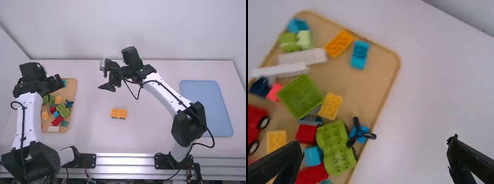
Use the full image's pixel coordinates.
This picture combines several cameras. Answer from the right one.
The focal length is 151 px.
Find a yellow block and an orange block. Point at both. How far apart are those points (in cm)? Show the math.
Yellow block: at (330, 106), depth ~ 30.0 cm
Orange block: at (339, 43), depth ~ 32.4 cm
Difference across the image ~ 13.5 cm
Depth difference = 32.4 - 30.0 = 2.4 cm
Straight-line distance = sqrt(difference across the image**2 + depth difference**2) = sqrt(13.5**2 + 2.4**2) = 13.7 cm
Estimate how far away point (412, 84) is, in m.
0.356
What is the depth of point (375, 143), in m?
0.323
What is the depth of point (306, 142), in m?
0.280
